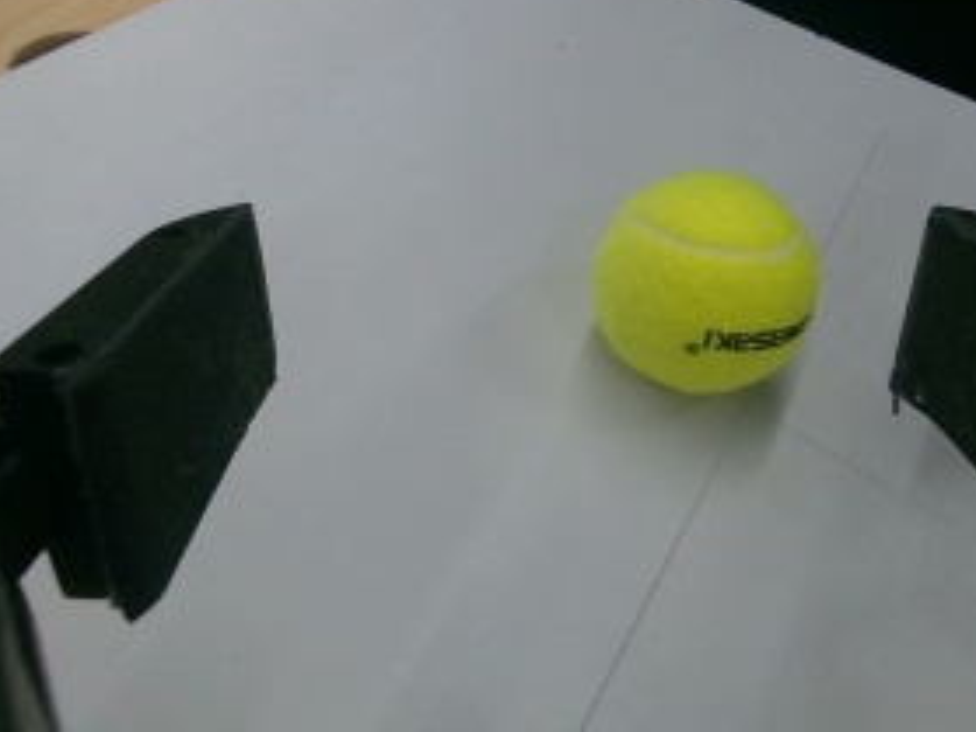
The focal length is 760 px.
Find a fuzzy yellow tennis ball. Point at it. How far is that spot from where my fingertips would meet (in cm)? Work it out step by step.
Where the fingertips would meet: at (571, 278), depth ≈ 10.8 cm
Fuzzy yellow tennis ball: at (704, 260), depth ≈ 20.2 cm
Forward = object depth - fingertip depth = 20.2 - 10.8 = 9.4 cm
Right of the fingertips ≈ 4.0 cm
Down from the fingertips ≈ -0.9 cm
Distance = sqrt(forward^2 + right^2 + down^2) = sqrt(9.4^2 + 4.0^2 + (-0.9)^2) = 10.3 cm
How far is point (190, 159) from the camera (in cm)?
27.9
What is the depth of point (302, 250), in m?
0.260
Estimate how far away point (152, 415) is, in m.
0.073
